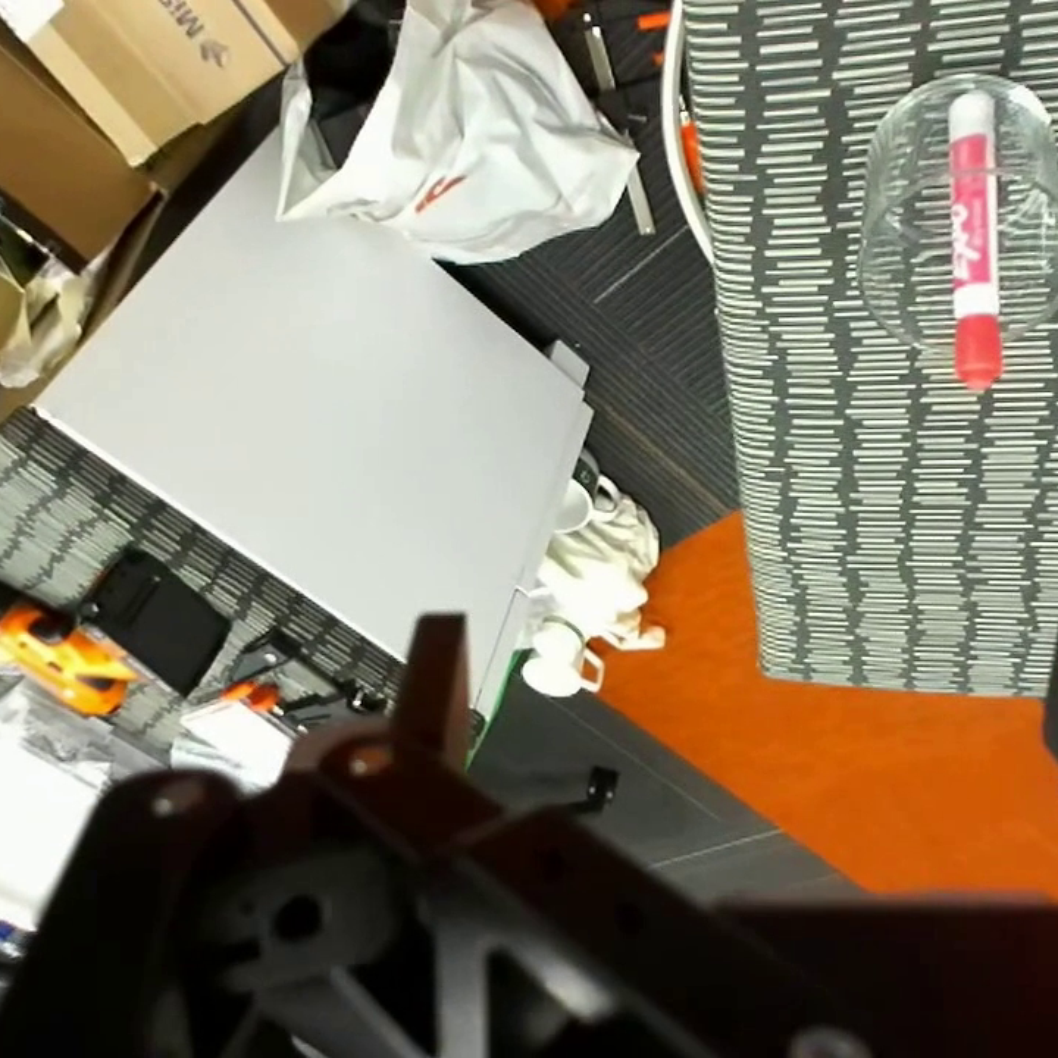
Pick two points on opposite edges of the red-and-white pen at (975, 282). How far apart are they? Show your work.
Real size: about 13.0 cm
Endpoints: (970, 91), (979, 391)
Size in the image = sqrt((979 - 970)^2 + (391 - 91)^2) = 300 px
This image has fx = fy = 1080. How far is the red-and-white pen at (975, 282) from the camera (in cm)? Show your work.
Depth = focal length * real size / size in the image = 1080 * 13.0 / 300 = 46.8 cm
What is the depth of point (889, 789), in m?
1.781
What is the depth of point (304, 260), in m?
1.041
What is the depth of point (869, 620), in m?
0.685
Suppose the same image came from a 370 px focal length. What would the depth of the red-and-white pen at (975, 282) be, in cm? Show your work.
Depth = focal length * real size / size in the image = 370 * 13.0 / 300 = 16.0 cm
